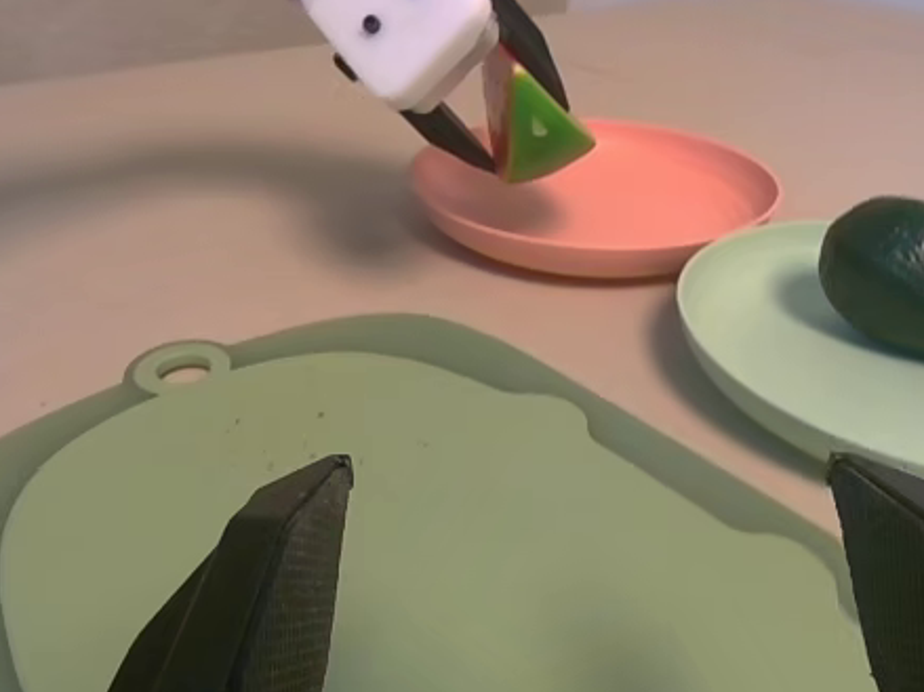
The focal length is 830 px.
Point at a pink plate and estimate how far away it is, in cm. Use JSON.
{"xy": [640, 202], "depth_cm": 45.3}
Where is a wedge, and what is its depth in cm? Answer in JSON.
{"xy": [546, 129], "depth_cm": 35.2}
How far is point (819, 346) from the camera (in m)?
0.349
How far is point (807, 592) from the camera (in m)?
0.247
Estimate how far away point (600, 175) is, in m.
0.482
